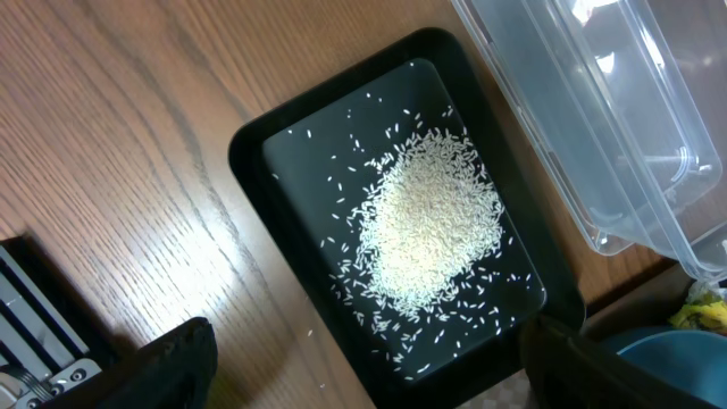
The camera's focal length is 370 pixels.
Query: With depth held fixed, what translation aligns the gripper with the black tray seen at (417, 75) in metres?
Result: right: 0.042, up: 0.035
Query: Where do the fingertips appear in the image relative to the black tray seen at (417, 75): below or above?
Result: below
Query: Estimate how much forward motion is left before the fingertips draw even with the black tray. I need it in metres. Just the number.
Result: 0.243
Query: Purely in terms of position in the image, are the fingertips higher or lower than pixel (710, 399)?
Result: higher
